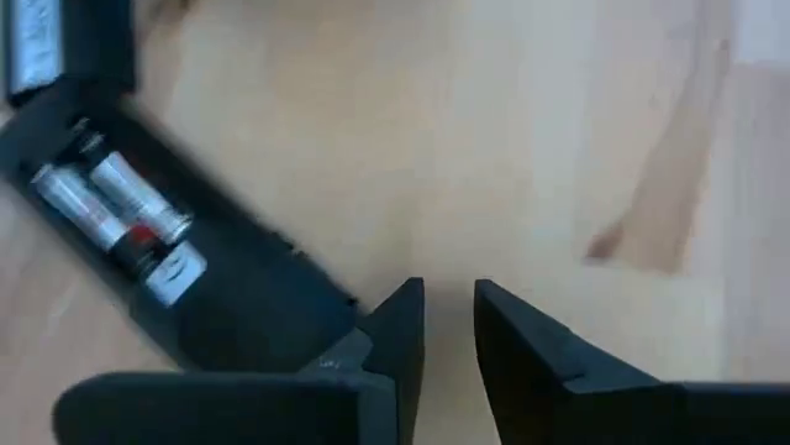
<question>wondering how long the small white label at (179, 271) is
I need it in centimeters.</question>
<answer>1.5</answer>
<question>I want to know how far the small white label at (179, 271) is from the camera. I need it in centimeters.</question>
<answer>10.4</answer>
